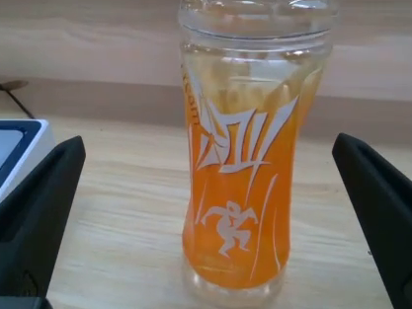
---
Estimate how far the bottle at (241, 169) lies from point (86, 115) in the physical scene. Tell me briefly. 349 mm
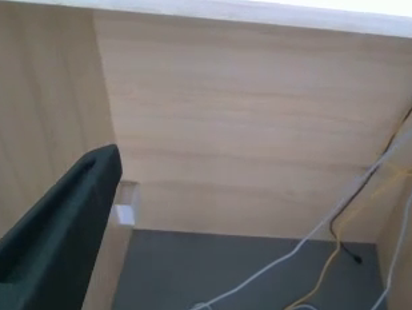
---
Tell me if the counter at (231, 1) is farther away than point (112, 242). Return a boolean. false
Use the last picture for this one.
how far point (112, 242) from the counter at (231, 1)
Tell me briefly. Around 984 mm.
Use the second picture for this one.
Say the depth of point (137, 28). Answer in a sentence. Its depth is about 918 mm.
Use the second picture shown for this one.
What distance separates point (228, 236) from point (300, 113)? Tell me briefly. Straight line: 506 mm.
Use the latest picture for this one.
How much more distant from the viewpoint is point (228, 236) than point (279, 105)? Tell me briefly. 352 mm behind.
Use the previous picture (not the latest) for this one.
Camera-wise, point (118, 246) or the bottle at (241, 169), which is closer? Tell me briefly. The bottle at (241, 169), by the look of it.
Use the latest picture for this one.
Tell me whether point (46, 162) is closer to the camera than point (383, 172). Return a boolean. true
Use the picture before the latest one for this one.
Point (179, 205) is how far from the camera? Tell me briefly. Roughly 291 mm from the viewpoint.
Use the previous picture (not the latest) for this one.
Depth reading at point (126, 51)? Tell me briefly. Somewhere near 504 mm.
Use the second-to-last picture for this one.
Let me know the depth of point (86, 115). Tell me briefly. About 438 mm.
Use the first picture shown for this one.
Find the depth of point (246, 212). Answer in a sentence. It's roughly 160 mm from the lens.
